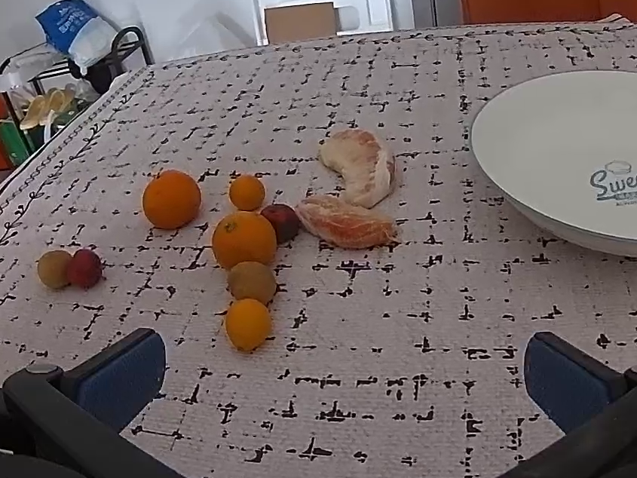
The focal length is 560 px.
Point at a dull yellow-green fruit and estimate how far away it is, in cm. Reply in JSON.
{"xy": [252, 279], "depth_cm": 29.8}
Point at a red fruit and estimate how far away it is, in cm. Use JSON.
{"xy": [84, 272], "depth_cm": 33.9}
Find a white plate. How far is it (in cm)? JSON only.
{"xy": [620, 163], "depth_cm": 34.8}
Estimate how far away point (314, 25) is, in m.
1.829
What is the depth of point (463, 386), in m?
0.242
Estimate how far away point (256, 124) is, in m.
0.491
